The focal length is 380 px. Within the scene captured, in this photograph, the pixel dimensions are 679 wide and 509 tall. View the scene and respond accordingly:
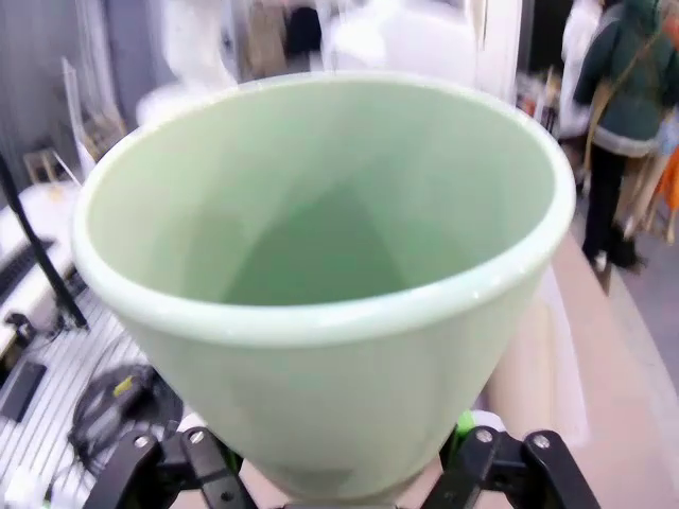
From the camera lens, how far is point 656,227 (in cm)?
220.8

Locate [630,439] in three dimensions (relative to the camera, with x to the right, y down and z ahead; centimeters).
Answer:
(35.2, 20.9, 33.8)

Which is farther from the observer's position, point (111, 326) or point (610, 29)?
point (610, 29)

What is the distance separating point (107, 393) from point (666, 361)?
7.106 ft

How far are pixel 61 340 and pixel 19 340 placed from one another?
0.361 feet

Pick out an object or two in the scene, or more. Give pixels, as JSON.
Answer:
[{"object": "green cup", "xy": [317, 308]}]

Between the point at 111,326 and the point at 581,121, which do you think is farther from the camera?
the point at 581,121

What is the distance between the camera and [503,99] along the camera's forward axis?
336.9 cm

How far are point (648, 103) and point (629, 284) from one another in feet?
3.451

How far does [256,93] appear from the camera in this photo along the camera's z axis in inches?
4.06

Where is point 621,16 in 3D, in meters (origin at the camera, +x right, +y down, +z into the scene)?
(1.174, -1.053, 1.039)

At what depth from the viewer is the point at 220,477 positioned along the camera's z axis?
7.7 cm

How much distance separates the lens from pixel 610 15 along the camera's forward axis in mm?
1083

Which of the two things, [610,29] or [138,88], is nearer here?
[610,29]

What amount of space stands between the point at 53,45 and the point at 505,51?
411.8 cm

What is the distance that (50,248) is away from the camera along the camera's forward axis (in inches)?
31.54

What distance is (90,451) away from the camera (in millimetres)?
470

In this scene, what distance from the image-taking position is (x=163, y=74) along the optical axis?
3.388 meters
